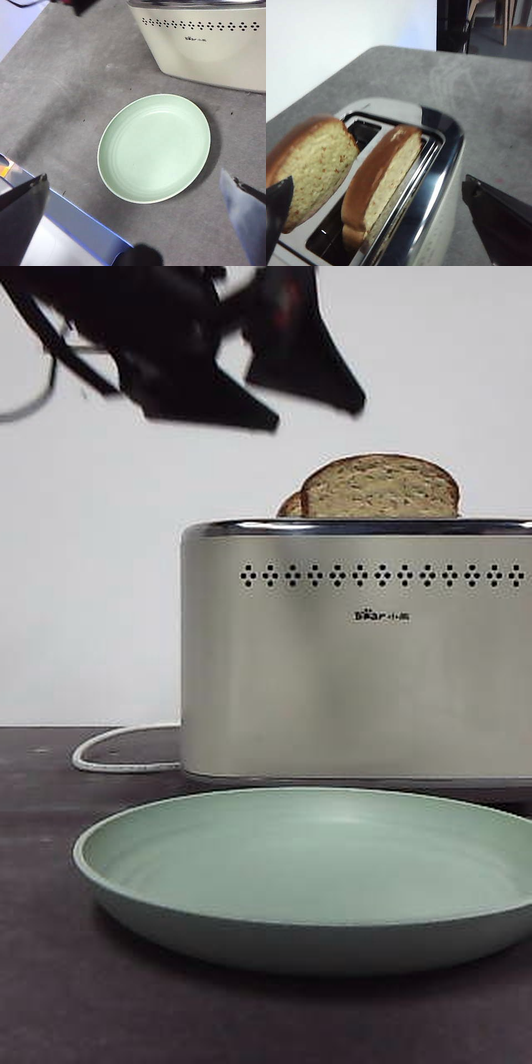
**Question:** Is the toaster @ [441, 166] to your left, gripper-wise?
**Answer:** no

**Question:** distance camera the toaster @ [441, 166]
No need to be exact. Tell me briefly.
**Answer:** Estimated at 22 cm.

